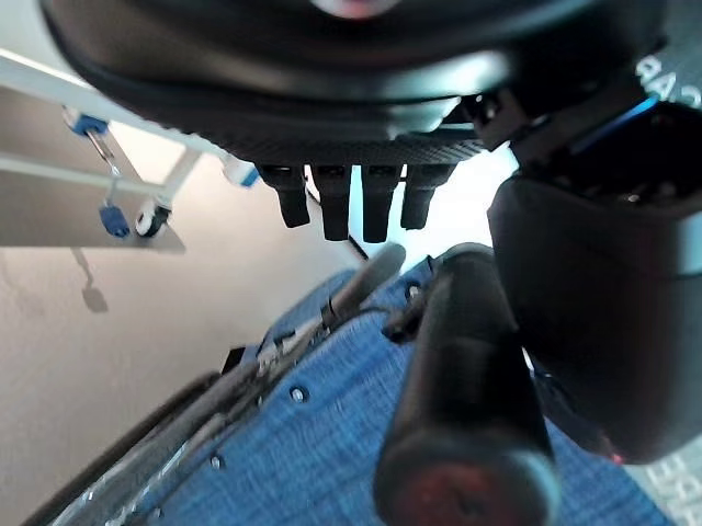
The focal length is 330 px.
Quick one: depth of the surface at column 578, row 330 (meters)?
Around 0.063 m.
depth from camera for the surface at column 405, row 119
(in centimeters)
Around 6.3 cm.
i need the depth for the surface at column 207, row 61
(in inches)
Around 2.0 in.
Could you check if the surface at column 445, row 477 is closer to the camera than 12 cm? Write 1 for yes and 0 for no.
1
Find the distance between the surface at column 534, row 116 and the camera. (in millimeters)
Around 53 mm.
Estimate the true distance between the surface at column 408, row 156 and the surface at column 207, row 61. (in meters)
Around 0.063 m.
